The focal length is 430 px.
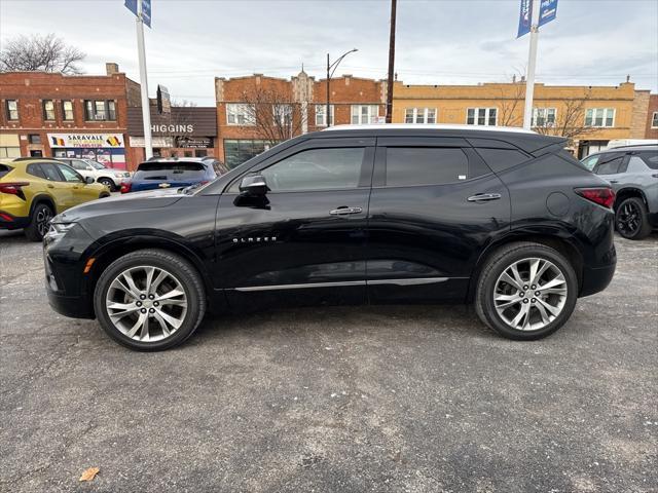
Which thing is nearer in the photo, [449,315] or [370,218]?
[370,218]

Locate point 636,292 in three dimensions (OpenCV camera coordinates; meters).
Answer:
(3.58, 0.53, 5.05)

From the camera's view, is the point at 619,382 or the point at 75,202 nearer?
the point at 619,382

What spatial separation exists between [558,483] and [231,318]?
9.75ft

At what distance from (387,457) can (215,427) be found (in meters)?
1.00

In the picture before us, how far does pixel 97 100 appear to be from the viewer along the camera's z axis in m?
36.3

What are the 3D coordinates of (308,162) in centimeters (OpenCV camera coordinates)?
(-17, -69, 359)

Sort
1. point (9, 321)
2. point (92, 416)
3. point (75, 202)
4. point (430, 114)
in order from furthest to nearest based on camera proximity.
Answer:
point (430, 114) > point (75, 202) > point (9, 321) > point (92, 416)

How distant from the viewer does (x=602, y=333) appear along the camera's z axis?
3.84m

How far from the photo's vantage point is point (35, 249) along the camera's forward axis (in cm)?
782

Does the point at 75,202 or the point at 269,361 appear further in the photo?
the point at 75,202

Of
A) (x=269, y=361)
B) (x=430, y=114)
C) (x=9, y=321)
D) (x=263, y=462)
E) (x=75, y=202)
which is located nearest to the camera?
(x=263, y=462)

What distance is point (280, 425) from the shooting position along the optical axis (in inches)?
99.8

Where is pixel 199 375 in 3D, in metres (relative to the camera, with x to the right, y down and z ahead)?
(-0.93, 0.93, 3.12)

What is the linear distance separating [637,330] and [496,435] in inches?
93.7

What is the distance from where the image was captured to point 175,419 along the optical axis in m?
2.60

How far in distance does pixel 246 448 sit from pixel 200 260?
5.14 ft

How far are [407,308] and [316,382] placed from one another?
5.64 feet

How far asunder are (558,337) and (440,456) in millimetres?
2060

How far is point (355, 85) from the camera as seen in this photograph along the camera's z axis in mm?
37156

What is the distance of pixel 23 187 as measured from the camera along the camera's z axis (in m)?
7.86

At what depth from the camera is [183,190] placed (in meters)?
3.91

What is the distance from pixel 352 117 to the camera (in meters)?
37.6
